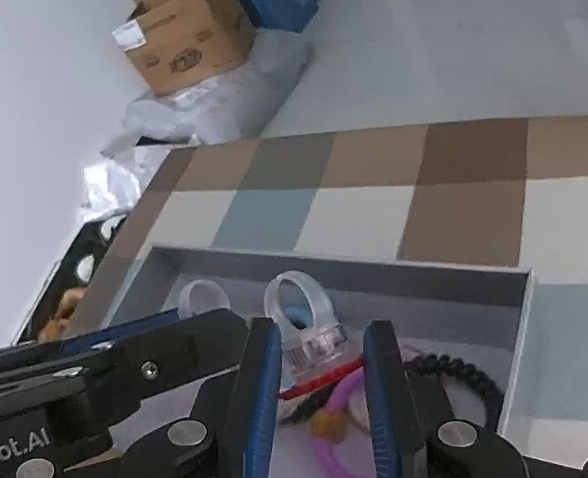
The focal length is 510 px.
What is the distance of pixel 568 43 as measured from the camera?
87.5 centimetres

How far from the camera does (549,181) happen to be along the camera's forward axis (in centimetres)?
23.6

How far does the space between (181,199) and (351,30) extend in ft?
3.45

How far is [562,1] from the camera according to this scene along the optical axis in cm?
96.0

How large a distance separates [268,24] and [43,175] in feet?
2.27

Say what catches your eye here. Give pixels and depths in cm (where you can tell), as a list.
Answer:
- box (344, 262): 19.0 cm
- black coil band (459, 373)

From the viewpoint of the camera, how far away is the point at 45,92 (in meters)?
1.01

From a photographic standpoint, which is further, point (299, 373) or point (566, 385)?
point (566, 385)

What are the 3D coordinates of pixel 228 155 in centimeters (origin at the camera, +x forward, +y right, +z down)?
(37.8, -5.0, -6.3)

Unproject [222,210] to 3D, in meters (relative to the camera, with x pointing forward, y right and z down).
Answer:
(0.342, -0.049, -0.019)

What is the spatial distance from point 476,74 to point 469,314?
0.90 m

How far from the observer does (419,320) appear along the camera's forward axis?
8.04 inches

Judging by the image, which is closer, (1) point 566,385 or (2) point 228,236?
(1) point 566,385

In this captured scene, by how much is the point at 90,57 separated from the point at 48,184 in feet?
1.06

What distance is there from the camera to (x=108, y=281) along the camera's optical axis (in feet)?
1.16

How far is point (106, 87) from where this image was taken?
1.15 metres

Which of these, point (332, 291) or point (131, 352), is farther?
point (332, 291)

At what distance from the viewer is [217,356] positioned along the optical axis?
150mm
